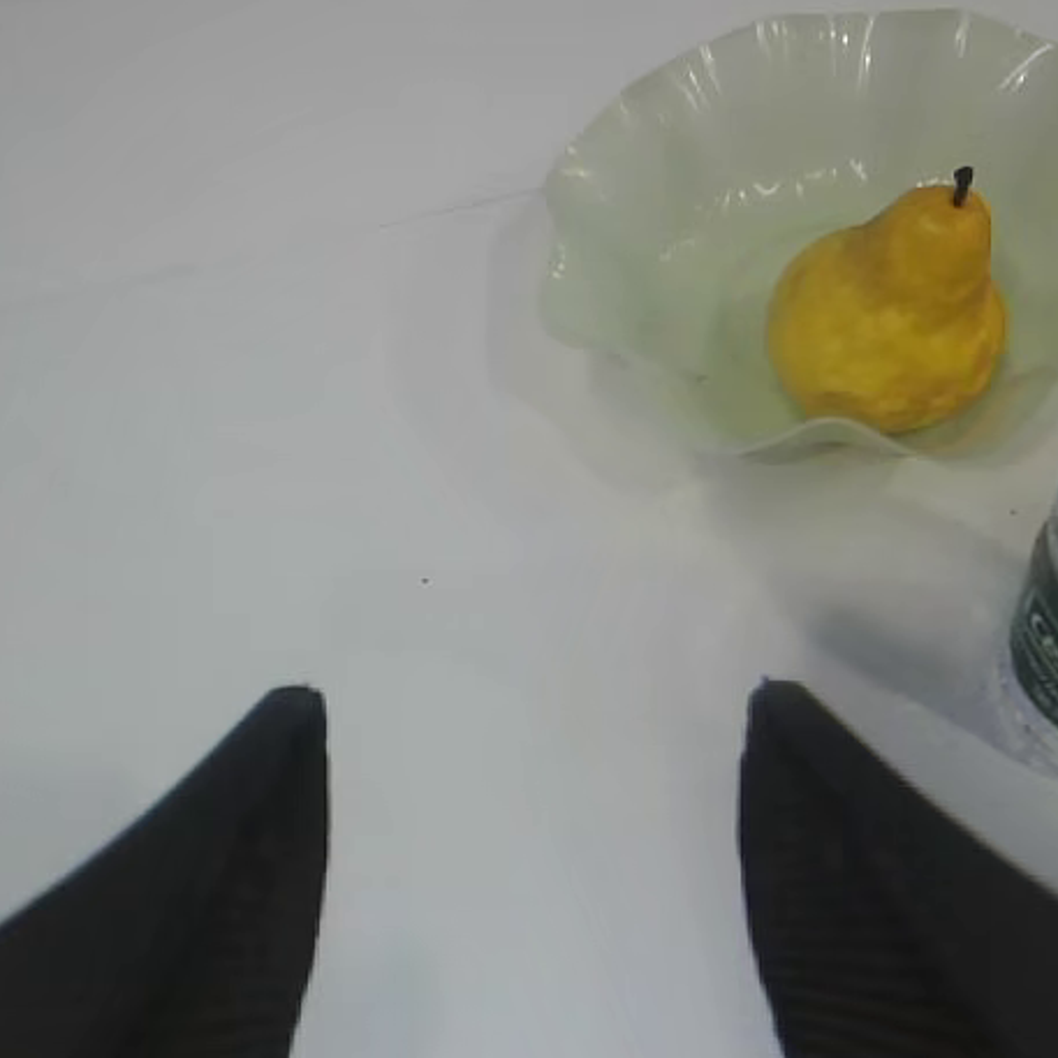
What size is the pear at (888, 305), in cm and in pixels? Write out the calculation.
Actual size: about 6.8 cm
Edge pixels: (855, 226), (938, 422)
Apparent size = sqrt((938 - 855)^2 + (422 - 226)^2) = 213 px
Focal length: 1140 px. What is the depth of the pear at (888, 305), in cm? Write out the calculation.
Distance = focal length * actual size / apparent size = 1140 * 6.8 / 213 = 36.4 cm
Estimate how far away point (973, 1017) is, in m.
0.066
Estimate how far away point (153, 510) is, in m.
0.431
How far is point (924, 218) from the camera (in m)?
0.332
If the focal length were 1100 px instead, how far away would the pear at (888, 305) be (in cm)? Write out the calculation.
Distance = focal length * actual size / apparent size = 1100 * 6.8 / 213 = 35.1 cm
